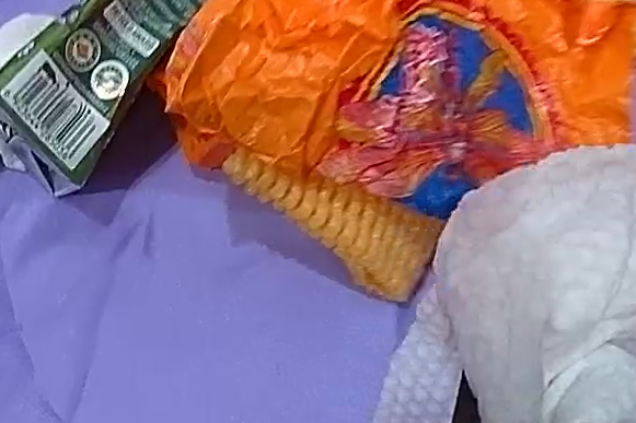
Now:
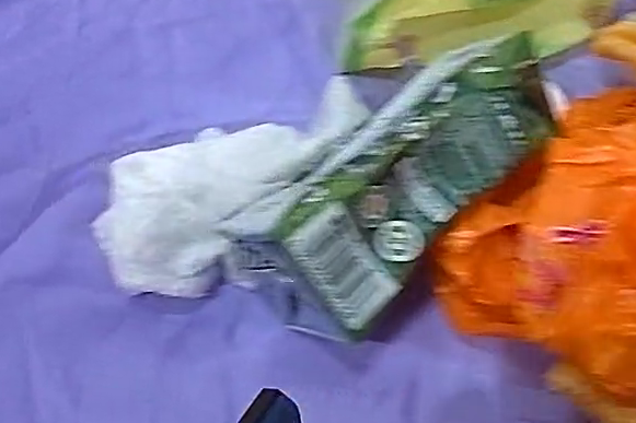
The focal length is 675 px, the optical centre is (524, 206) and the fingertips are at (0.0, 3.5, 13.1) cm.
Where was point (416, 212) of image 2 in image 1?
[127, 50]
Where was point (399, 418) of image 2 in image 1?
[138, 257]
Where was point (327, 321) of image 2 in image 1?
[57, 168]
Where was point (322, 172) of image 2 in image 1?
[42, 31]
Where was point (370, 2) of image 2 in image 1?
out of view
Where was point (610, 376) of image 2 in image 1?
[262, 147]
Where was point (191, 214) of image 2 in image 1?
out of view
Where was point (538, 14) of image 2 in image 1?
out of view
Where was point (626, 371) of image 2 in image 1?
[280, 140]
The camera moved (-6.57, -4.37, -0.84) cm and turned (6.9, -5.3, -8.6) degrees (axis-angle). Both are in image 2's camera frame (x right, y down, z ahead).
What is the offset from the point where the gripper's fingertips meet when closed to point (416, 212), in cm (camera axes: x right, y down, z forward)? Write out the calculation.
In image 1: (127, 50)
Lens distortion: too large to triangulate
Depth by eye ≈ 19.9 cm
Right of the camera = (x - centre x) × depth / focal length = (416 - 524) × 19.9 / 675 = -3.2 cm
Down from the camera = (y - centre y) × depth / focal length = (212 - 206) × 19.9 / 675 = 0.2 cm
Offset = (right, down, depth) - fingertips = (-3.2, 0.2, 19.9) - (0.0, 3.5, 13.1) = (-3.2, -3.3, 6.8) cm
Between the fingers? no
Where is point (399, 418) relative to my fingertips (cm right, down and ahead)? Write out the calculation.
In image 1: (138, 257)
Lens distortion: too large to triangulate
Depth by eye ≈ 20.1 cm
Right of the camera ≈ -3.9 cm
Down from the camera ≈ 6.6 cm
Offset = (right, down, depth) - fingertips = (-3.9, 6.6, 20.1) - (0.0, 3.5, 13.1) = (-3.9, 3.1, 7.0) cm
Between the fingers? no
